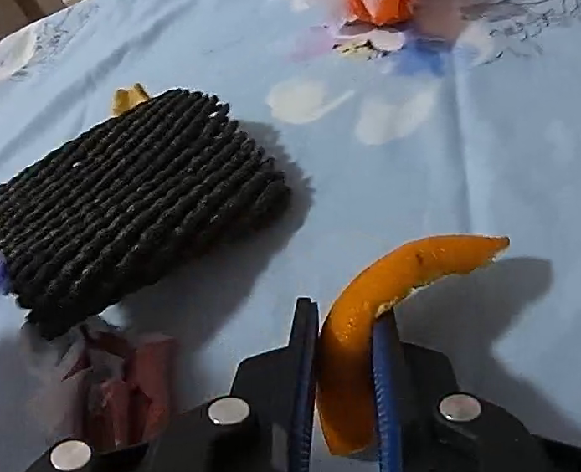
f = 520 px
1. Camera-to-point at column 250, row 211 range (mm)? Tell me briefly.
Close to 165mm.
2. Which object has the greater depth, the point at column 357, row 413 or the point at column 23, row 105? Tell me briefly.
The point at column 23, row 105, it's more distant.
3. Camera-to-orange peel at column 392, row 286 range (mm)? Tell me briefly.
That's 111mm.
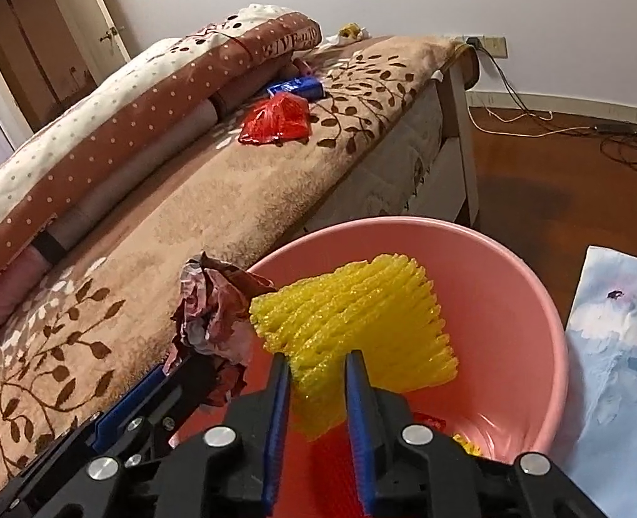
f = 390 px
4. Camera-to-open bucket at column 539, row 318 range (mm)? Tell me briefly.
Close to 172mm.
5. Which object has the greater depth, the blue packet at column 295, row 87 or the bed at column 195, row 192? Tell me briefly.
The blue packet, it's more distant.
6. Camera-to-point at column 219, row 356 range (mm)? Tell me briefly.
That's 164mm.
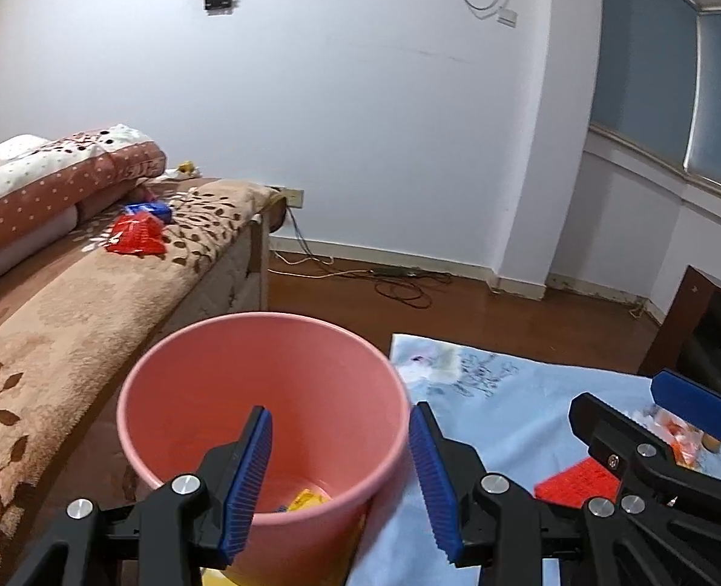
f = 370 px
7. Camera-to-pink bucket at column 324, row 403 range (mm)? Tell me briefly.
Close to 358mm.
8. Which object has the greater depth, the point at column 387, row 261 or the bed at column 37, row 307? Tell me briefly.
The point at column 387, row 261, it's more distant.
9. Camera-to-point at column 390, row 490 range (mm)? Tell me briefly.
That's 231mm.
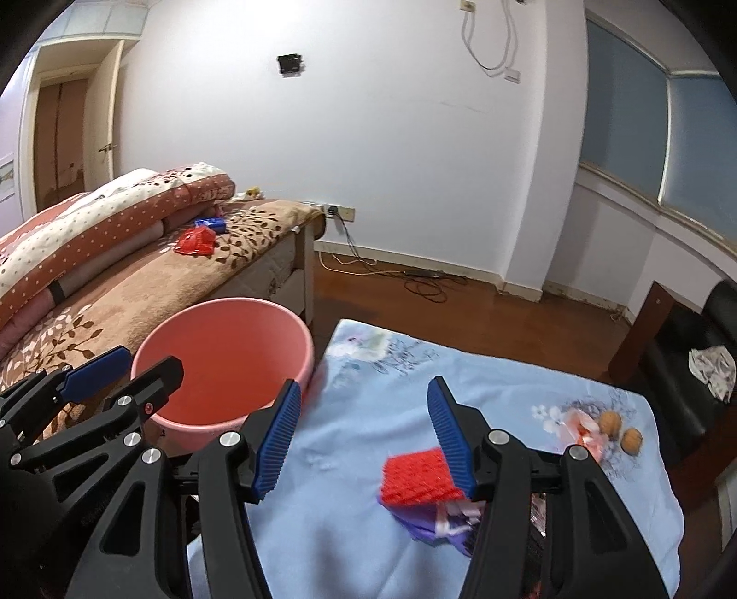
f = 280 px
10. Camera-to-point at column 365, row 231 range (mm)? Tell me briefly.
Close to 1719mm.
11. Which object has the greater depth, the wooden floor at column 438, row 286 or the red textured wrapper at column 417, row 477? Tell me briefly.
The wooden floor, it's more distant.
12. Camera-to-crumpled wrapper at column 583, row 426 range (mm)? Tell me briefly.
That's 230mm.
